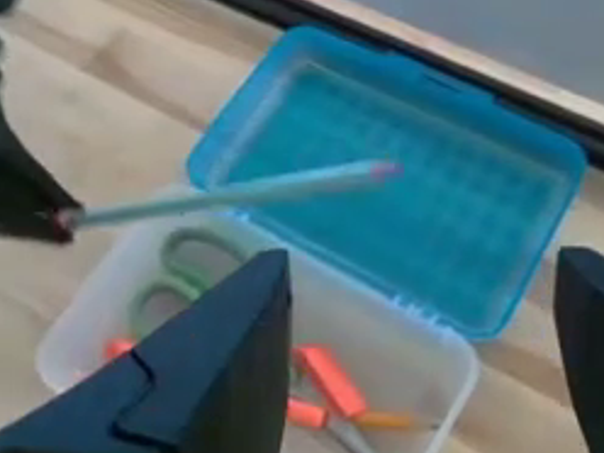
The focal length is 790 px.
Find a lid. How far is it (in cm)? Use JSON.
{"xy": [434, 237], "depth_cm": 47.7}
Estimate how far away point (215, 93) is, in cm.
54.9
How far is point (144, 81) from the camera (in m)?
0.561
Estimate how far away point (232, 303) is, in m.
0.086
